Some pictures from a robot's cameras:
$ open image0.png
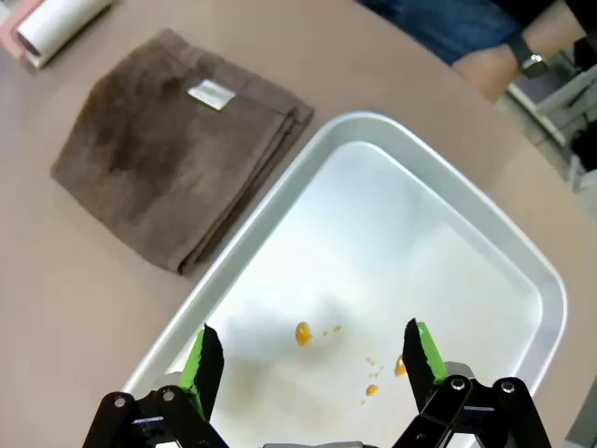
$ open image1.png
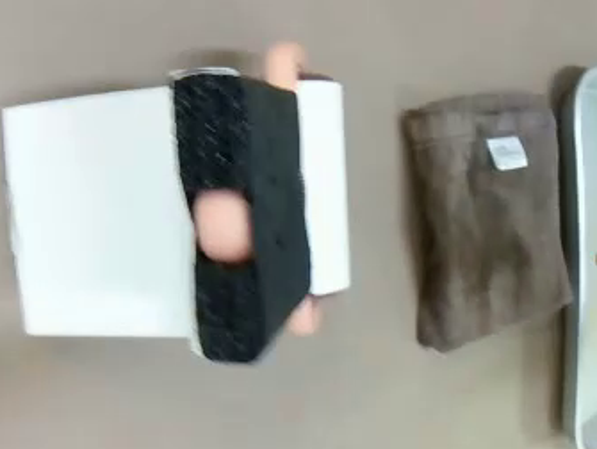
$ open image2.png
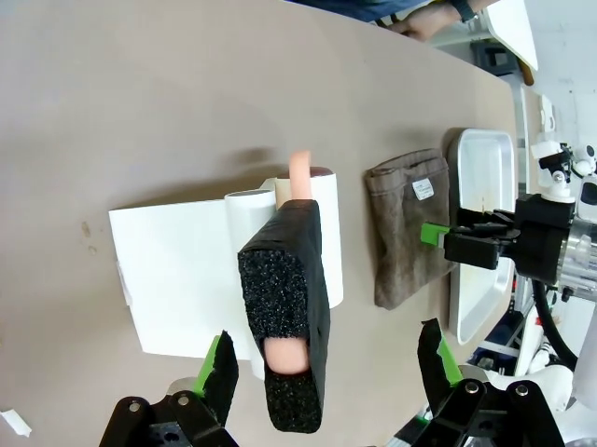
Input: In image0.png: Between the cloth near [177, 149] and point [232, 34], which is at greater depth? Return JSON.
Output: {"value": "point [232, 34]"}
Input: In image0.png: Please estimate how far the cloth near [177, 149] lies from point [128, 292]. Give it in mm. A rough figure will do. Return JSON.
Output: {"value_mm": 114}
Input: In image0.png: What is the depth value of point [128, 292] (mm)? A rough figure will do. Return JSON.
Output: {"value_mm": 232}
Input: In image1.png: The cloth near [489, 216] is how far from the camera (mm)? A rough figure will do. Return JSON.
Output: {"value_mm": 452}
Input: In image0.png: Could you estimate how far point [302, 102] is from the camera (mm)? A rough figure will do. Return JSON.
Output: {"value_mm": 267}
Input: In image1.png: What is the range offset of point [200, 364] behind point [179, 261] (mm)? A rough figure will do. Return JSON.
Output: {"value_mm": 79}
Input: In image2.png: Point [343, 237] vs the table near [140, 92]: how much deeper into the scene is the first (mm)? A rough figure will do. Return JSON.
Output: {"value_mm": 135}
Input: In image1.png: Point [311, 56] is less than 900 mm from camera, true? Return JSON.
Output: {"value": true}
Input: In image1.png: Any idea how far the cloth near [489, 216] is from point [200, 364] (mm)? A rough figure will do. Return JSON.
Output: {"value_mm": 237}
